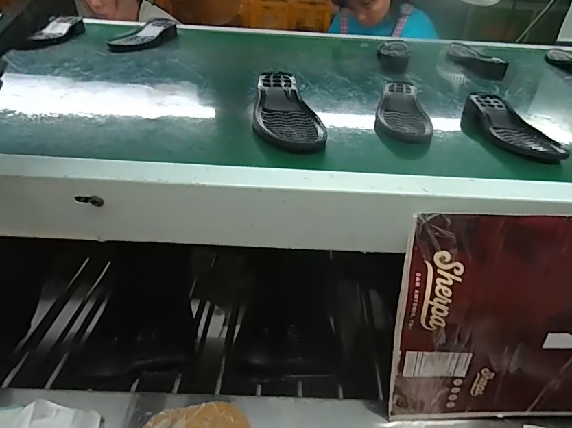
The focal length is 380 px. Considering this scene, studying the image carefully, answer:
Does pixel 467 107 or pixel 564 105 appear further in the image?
pixel 564 105

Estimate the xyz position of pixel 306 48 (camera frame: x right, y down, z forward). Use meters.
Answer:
(0.054, -0.412, 0.952)

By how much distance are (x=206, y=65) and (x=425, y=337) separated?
635 millimetres

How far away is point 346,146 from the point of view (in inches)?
19.34

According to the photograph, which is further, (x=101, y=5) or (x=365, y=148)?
(x=101, y=5)

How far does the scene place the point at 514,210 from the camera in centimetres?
37.2

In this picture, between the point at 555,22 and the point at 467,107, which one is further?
the point at 555,22

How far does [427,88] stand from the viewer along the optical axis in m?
0.709

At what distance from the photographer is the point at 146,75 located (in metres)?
0.739

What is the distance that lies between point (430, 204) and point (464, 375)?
0.248m

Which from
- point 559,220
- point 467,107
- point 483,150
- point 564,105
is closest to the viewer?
point 559,220

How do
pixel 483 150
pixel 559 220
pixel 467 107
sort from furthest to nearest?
pixel 467 107
pixel 483 150
pixel 559 220

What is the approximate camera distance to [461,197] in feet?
1.238

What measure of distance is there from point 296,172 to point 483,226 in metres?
0.201

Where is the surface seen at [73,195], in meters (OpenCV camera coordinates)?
(-0.216, -0.019, 0.408)

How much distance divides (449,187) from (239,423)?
1.349ft

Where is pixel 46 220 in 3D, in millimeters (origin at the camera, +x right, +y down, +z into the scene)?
(-247, 6, 416)

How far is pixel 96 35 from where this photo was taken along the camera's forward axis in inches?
40.55

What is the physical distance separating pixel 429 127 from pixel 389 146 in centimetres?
6.9

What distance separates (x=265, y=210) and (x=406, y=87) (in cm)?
37.3

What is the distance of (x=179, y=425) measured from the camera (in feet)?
1.707

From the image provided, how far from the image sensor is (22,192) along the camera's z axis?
1.318ft

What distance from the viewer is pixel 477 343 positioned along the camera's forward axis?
449 mm
